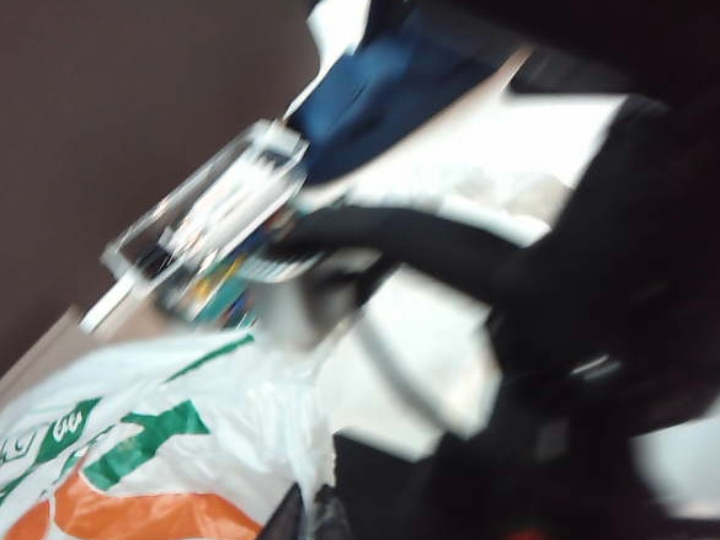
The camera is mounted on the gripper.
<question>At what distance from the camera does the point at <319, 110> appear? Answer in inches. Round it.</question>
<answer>22 inches</answer>
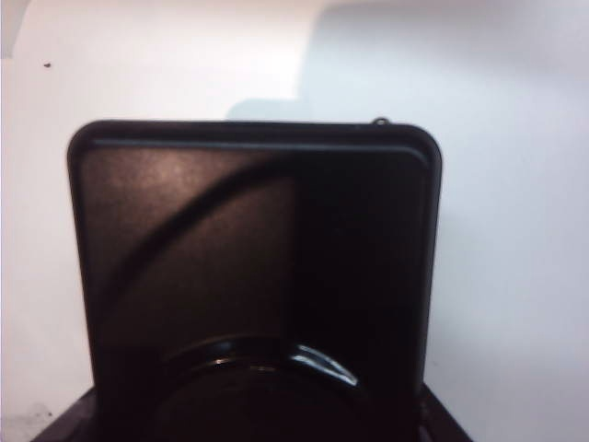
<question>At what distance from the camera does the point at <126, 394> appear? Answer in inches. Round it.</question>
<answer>3 inches</answer>
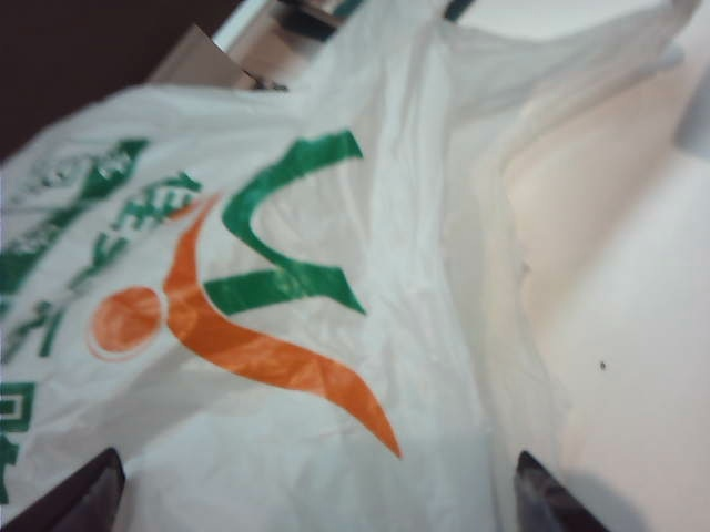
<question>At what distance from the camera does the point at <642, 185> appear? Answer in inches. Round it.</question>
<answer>9 inches</answer>
